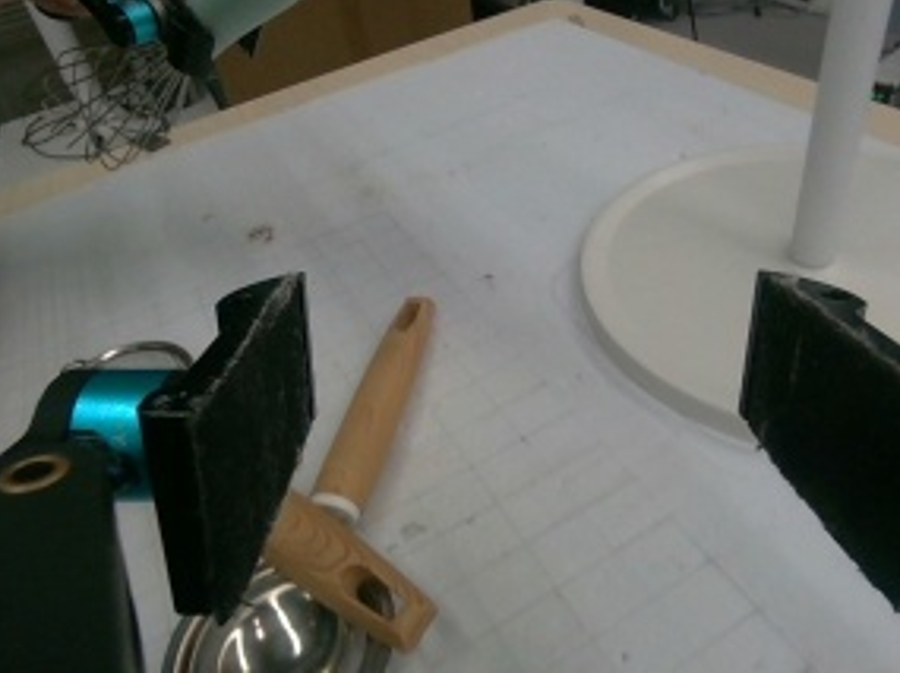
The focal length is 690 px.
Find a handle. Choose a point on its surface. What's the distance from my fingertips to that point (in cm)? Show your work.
Where the fingertips would meet: pixel (513, 332), depth ≈ 11.2 cm
Handle: pixel (317, 551), depth ≈ 21.5 cm
Ahead = object depth - fingertip depth = 21.5 - 11.2 = 10.3 cm
Right of the fingertips ≈ -5.3 cm
Down from the fingertips ≈ 7.5 cm
Total distance = sqrt(ahead^2 + right^2 + down^2) = sqrt(10.3^2 + (-5.3)^2 + 7.5^2) = 13.8 cm
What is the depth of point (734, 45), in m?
2.074
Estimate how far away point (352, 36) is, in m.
1.868
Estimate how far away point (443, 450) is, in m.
0.275
